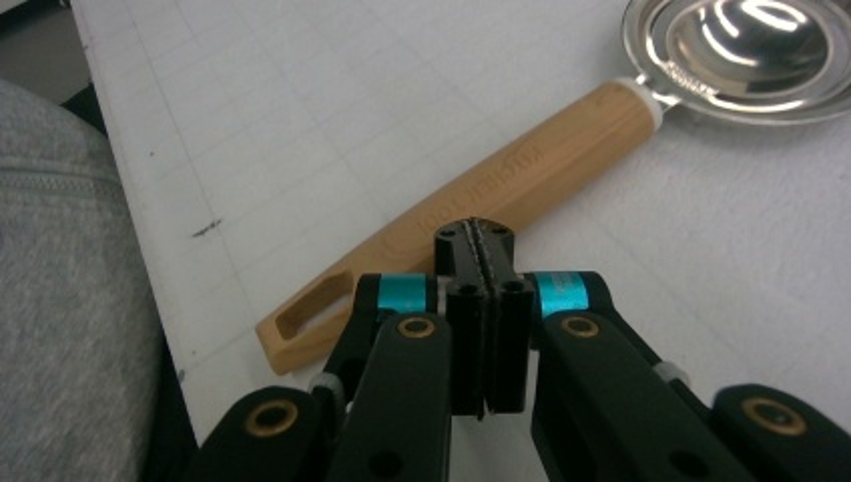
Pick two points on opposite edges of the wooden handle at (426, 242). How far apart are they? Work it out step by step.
Physical span ~ 12.6 cm
Opposite edges: (262, 348), (651, 99)
Span in pixels = sqrt((651 - 262)**2 + (348 - 99)**2) = 462 px
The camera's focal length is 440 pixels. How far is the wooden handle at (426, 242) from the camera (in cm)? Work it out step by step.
Distance = focal length * physical span / span in pixels = 440 * 12.6 / 462 = 12.0 cm
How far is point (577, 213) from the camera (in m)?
0.123
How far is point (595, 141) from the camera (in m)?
0.123
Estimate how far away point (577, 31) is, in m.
0.159
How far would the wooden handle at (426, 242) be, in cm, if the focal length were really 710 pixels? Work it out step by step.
Distance = focal length * physical span / span in pixels = 710 * 12.6 / 462 = 19.4 cm
